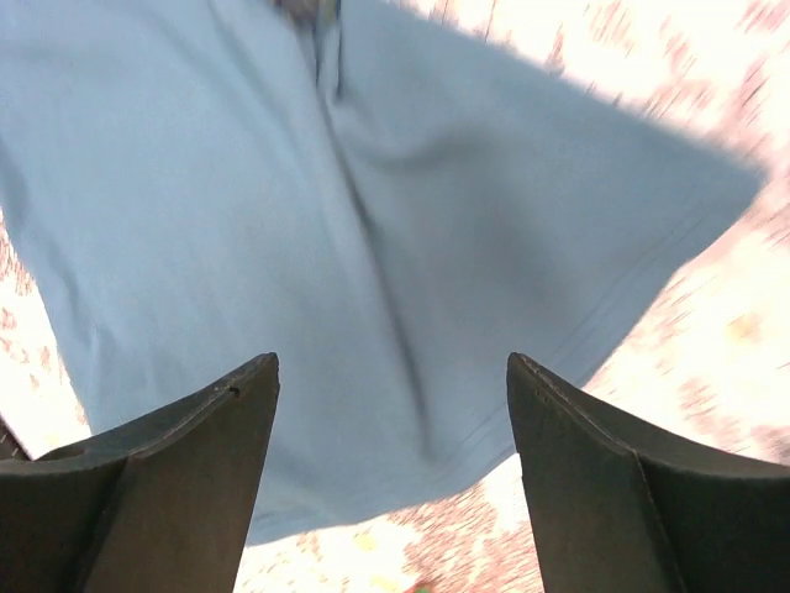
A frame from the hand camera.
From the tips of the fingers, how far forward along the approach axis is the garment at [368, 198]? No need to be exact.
0.10 m.

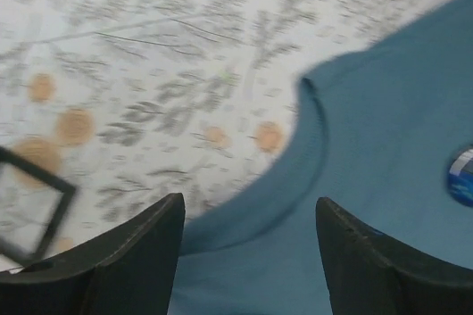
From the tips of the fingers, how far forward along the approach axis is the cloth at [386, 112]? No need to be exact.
0.10 m.

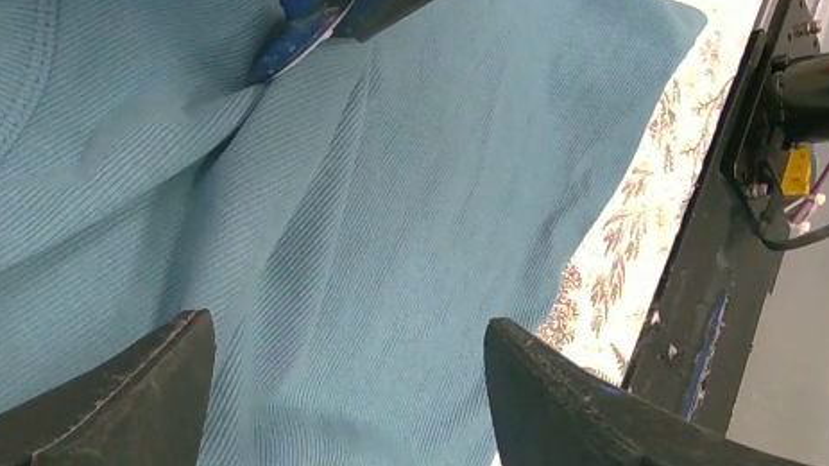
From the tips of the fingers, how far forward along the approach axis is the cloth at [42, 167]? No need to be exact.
0.04 m.

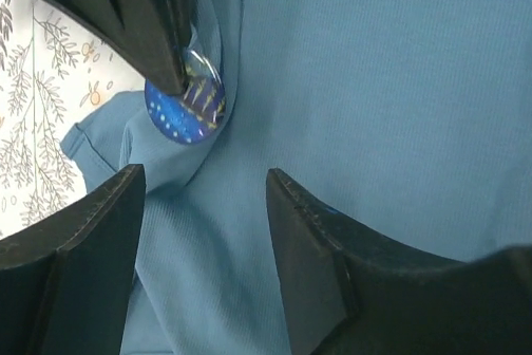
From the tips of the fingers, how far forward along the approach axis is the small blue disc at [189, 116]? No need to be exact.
0.04 m.

